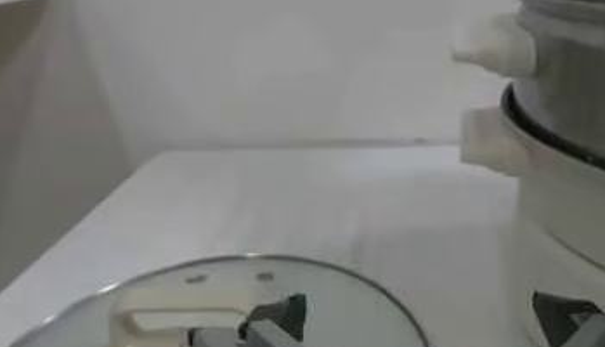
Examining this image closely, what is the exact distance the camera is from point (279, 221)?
561 millimetres

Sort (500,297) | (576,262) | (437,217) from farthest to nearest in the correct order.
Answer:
(437,217)
(500,297)
(576,262)

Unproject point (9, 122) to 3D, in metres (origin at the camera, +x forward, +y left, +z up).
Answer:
(0.816, 0.382, 0.068)

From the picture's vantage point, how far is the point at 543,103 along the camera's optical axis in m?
0.286

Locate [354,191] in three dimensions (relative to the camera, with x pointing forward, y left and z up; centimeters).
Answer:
(60.4, -5.6, -1.9)

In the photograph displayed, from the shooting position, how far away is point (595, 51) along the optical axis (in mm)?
241

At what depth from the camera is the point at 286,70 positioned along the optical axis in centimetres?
71.4

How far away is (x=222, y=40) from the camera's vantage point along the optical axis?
717 mm

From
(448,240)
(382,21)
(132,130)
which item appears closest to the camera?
(448,240)

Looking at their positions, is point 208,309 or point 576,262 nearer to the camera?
point 576,262

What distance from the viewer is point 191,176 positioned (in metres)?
0.695

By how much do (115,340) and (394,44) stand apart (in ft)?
1.504

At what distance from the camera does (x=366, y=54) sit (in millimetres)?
686

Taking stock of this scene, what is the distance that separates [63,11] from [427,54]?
1.463 feet

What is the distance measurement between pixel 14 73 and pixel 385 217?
0.534 metres

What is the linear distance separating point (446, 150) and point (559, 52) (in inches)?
16.75

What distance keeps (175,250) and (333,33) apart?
31.8 centimetres

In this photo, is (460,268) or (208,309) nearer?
(208,309)

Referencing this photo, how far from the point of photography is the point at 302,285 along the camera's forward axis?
444mm

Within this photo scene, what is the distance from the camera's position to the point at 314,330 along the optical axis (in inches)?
15.58

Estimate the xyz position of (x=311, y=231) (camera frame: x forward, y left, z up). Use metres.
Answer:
(0.534, -0.010, -0.053)

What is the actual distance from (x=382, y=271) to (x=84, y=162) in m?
0.515

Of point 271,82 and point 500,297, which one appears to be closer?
point 500,297
